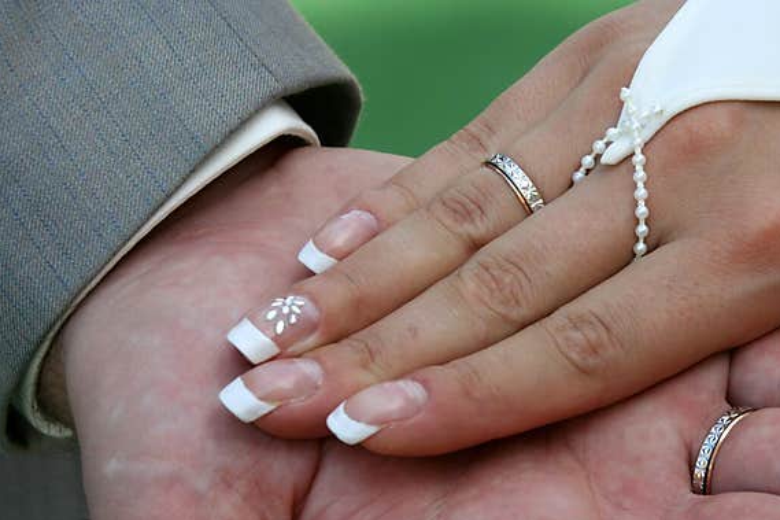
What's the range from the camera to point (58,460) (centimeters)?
47.7
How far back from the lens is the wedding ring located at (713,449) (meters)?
0.416
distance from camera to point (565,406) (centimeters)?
41.8
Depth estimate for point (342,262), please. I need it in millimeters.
439
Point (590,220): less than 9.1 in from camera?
no
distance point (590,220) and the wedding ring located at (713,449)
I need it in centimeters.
5.8
